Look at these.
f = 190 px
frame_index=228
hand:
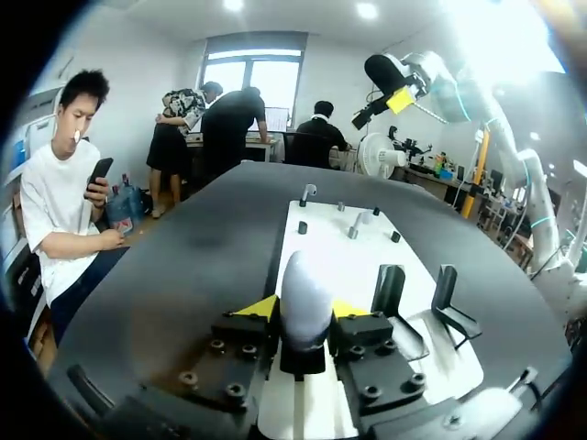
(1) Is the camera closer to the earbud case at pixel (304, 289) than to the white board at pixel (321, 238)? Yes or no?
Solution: Yes.
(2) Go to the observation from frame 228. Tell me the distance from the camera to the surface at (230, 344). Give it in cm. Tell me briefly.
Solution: About 6.7 cm.
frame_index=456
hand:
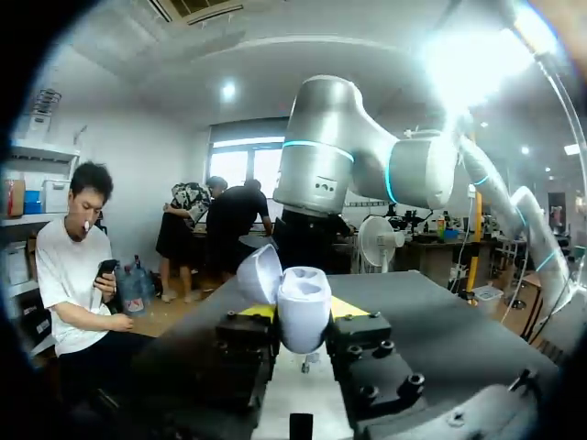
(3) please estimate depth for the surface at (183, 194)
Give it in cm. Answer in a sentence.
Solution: I'd say 158.5 cm.
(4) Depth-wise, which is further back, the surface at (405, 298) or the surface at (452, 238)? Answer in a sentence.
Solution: The surface at (452, 238), it's more distant.
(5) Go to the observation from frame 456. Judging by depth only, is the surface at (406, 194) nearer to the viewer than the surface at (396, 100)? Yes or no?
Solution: Yes.
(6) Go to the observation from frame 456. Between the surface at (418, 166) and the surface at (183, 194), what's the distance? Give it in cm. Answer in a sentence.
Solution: That's roughly 190.0 cm.
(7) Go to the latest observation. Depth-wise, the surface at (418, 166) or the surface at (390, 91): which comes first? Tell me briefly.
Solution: Going with the surface at (418, 166).
